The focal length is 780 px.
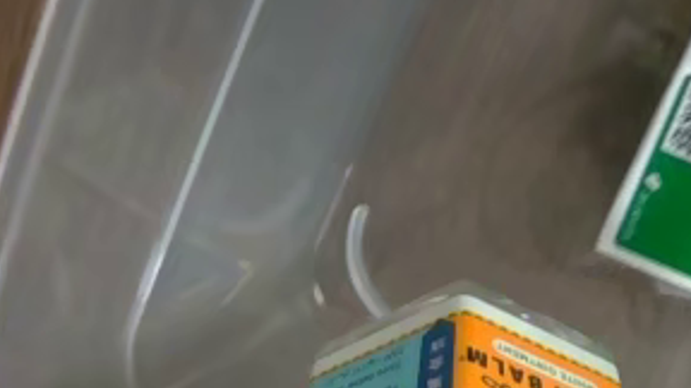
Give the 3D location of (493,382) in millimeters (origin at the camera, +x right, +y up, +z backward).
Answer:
(15, -19, -79)

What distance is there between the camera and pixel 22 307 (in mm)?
238

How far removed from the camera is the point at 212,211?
20.9 centimetres

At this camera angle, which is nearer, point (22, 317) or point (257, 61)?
point (257, 61)

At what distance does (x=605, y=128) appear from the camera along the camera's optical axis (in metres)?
0.166

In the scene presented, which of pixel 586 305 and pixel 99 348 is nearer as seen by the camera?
pixel 586 305

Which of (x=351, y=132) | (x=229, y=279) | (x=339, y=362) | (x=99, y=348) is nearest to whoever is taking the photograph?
(x=339, y=362)

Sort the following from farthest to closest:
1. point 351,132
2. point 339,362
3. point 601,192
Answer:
point 351,132
point 601,192
point 339,362

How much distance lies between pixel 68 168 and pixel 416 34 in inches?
4.11

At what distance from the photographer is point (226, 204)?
20.7cm

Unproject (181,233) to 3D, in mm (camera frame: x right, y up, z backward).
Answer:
(-42, -11, -213)

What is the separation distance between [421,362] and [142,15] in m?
0.150

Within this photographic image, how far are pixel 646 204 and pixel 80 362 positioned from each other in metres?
0.169

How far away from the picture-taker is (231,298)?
211mm

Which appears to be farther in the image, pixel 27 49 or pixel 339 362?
pixel 27 49

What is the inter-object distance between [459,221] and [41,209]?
11.9cm

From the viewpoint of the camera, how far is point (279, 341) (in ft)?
0.680

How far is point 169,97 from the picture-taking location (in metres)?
0.208

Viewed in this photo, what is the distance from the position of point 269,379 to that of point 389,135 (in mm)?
74

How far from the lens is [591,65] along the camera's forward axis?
0.165 m

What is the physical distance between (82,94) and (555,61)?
0.408 ft

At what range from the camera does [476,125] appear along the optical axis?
177mm

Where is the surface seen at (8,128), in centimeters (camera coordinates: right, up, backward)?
(-9.0, 1.8, -22.8)
